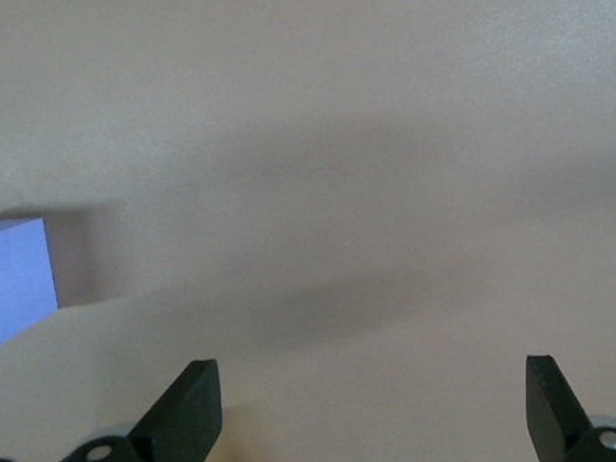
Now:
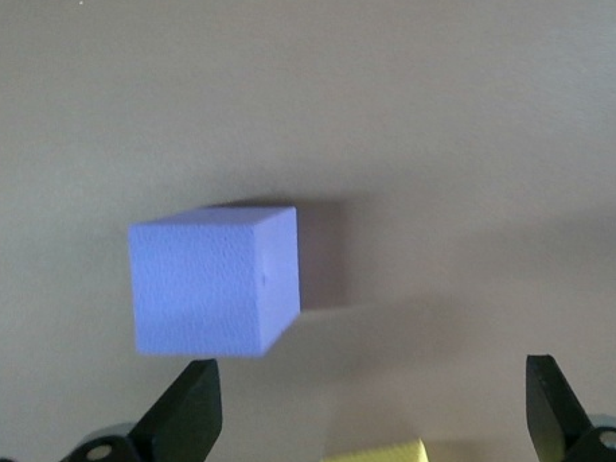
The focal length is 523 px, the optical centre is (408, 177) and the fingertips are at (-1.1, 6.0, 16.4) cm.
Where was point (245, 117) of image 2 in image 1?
out of view
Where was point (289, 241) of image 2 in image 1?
[28, 250]
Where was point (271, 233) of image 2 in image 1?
out of view
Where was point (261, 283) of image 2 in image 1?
out of view
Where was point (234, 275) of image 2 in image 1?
out of view
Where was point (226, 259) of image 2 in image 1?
out of view
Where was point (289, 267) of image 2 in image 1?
[28, 273]
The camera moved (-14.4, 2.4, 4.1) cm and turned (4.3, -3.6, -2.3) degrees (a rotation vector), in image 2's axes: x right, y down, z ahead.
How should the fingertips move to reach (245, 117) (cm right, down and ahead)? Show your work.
Same point in image 1: out of view, so can't triangulate
Estimated depth: about 28.6 cm
Right of the camera = (x - centre x) * depth / focal length = (245 - 408) * 28.6 / 523 = -8.9 cm
Down from the camera = (y - centre y) * depth / focal length = (117 - 177) * 28.6 / 523 = -3.3 cm
From the fingertips = (right, down, depth) - fingertips = (-8.9, -3.3, 28.6) - (-1.1, 6.0, 16.4) = (-7.8, -9.3, 12.2) cm
Would the fingertips close on that exact spot? no
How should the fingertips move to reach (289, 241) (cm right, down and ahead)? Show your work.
Same point in image 1: (28, 250)
Lens distortion: small
With the camera's turn undone = (28, 250) rotated by (-4.3, 3.6, 2.3) degrees = (69, 272)
Shift in x = 69 - 289 = -220 px
Pixels from centre = 69 - 408 = -339 px
Depth = (focal length * move right - pixels from centre * move ahead) / shift = (523 * (-14.4) - (-339) * 4.1) / (-220) = (-7531.2 - (-1389.9)) / (-220) = -6141.3 / (-220) = 27.9 cm
Right of the camera = (x - centre x) * depth / focal length = (289 - 408) * 27.9 / 523 = -6.3 cm
Down from the camera = (y - centre y) * depth / focal length = (241 - 177) * 27.9 / 523 = 3.4 cm
From the fingertips = (right, down, depth) - fingertips = (-6.3, 3.4, 27.9) - (-1.1, 6.0, 16.4) = (-5.2, -2.6, 11.5) cm
Would the fingertips close on that exact spot? no
